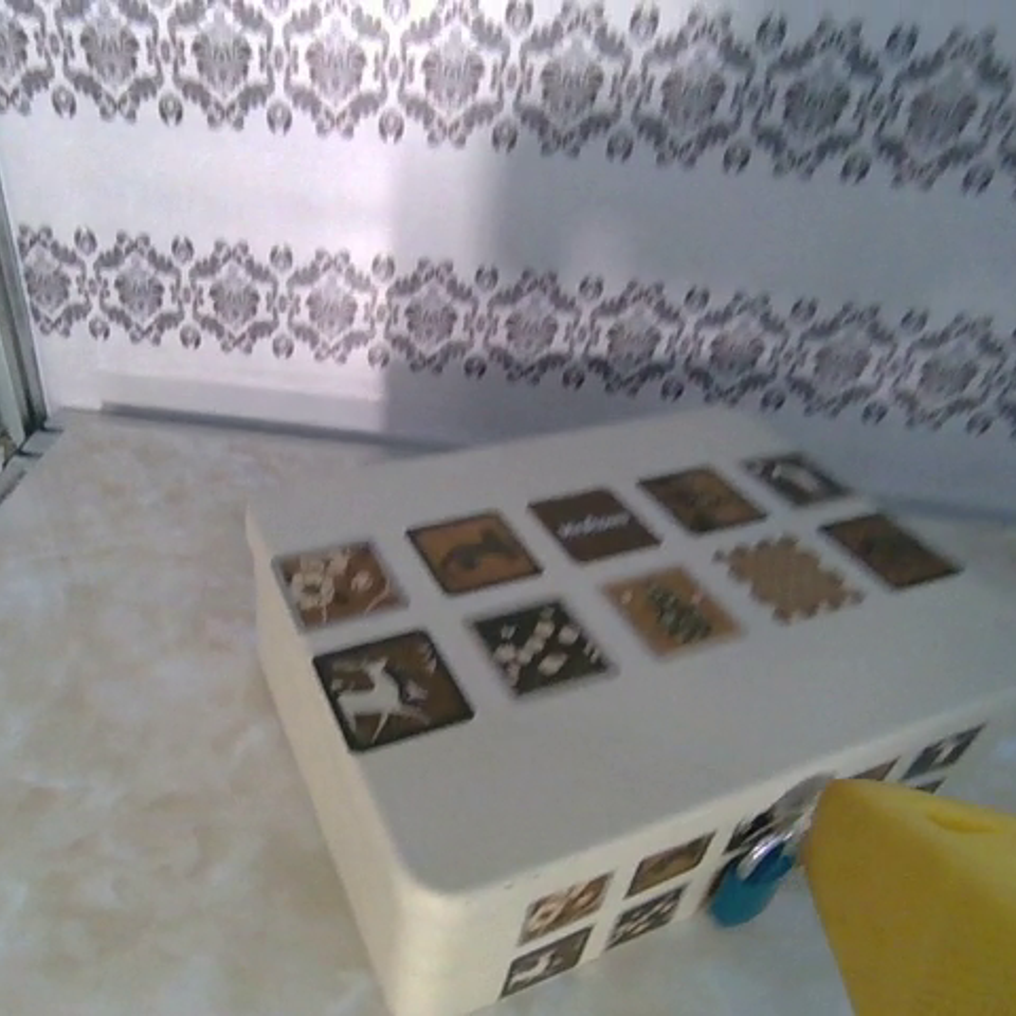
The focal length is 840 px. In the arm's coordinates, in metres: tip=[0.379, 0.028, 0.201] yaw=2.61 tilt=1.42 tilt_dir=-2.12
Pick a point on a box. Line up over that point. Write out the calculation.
Box: at (559, 657)
Going straight down, the gripper lands: below the picture
Error right in the picture: about 0.061 m
Error up in the picture: about 0.133 m
Picture right, in the arm's axes = (cos(yaw), sin(yaw)) = (cos(2.61), sin(2.61)) = (-0.862, 0.507)
Picture up, in the arm's axes = (-sin(yaw), cos(yaw)) = (-0.507, -0.862)
Move = error right * picture right + error up * picture up = 0.061 * (-0.862, 0.507) + 0.133 * (-0.507, -0.862) = (-0.120, -0.084) m
Target = tip + move = (0.379, 0.028) + (-0.120, -0.084) = (0.259, -0.056) m
Distance to move = sqrt((-0.120)^2 + (-0.084)^2) = 0.146 m
Already lined up (within 0.02 m)? 0.146 >= 0.02, so no
